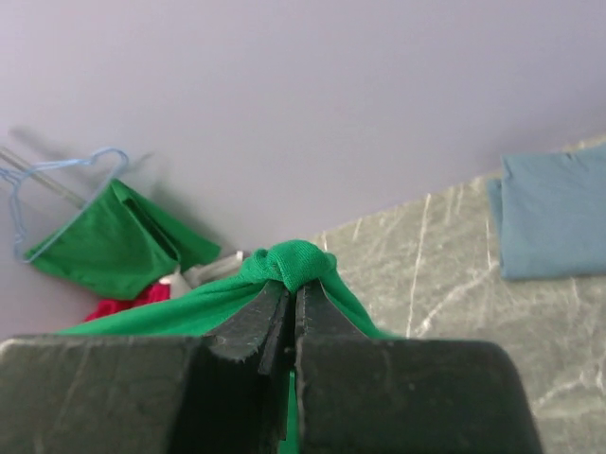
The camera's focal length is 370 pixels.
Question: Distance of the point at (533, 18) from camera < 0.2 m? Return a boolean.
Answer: false

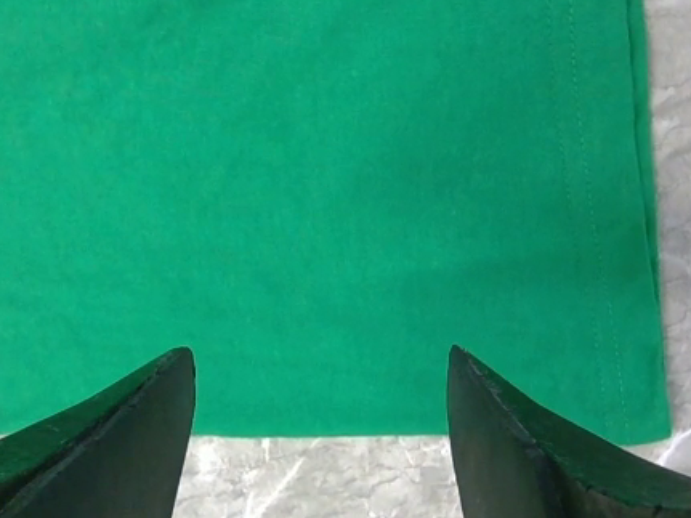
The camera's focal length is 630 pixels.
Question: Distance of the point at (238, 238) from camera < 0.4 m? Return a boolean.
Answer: true

